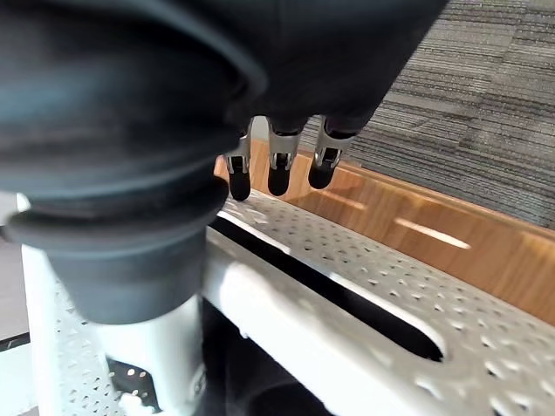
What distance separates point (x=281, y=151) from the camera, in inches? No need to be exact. 6
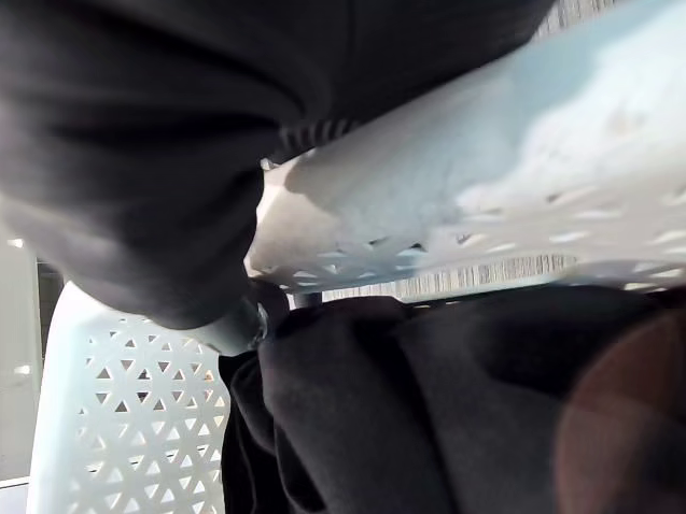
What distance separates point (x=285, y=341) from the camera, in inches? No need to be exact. 4
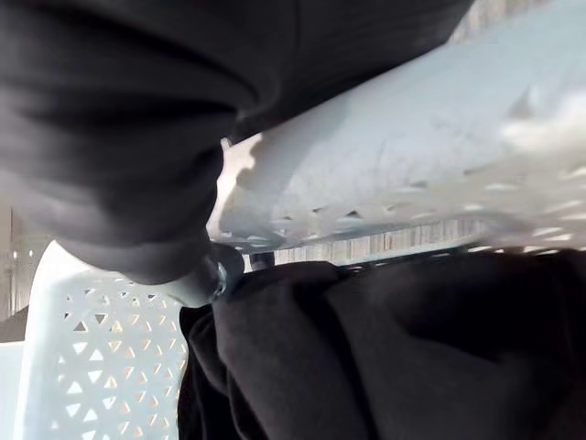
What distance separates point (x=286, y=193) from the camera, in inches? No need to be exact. 3
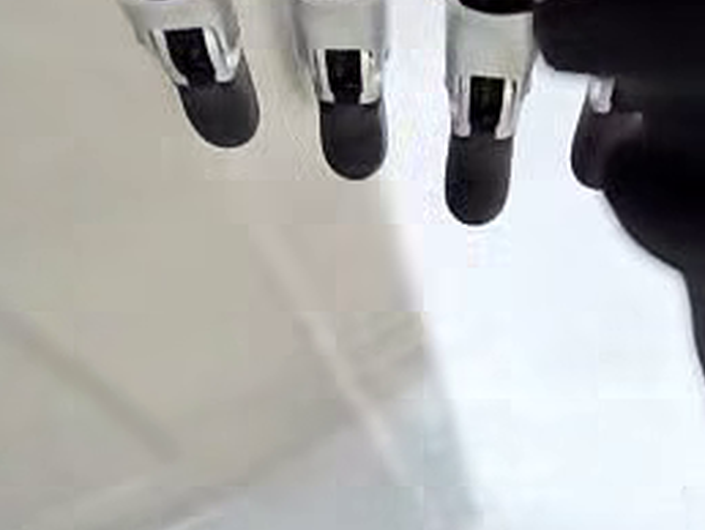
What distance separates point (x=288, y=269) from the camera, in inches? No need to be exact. 9
